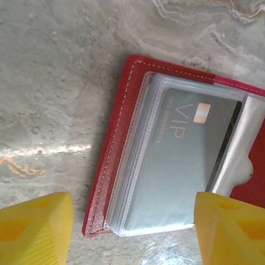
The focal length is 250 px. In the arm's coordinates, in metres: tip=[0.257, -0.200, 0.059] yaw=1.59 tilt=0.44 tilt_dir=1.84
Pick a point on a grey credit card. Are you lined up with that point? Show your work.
Grey credit card: pixel (184, 156)
Spot straight below the gripper: (98, 152)
Gap right in the picture ≈ 0.047 m
Gap up in the picture ≈ -0.008 m
Picture right, in the arm's axes = (cos(yaw), sin(yaw)) = (cos(1.59), sin(1.59)) = (-0.019, 1.000)
Picture up, in the arm's axes = (-sin(yaw), cos(yaw)) = (-1.000, -0.019)
Move = gap right * picture right + gap up * picture up = 0.047 * (-0.019, 1.000) + (-0.008) * (-1.000, -0.019) = (0.007, 0.047) m
New position = tip + move = (0.257, -0.200) + (0.007, 0.047) = (0.264, -0.153) m
Length of the move = sqrt(0.007^2 + 0.047^2) = 0.048 m
Lined up (within 0.02 m)? 0.048 >= 0.02, so no
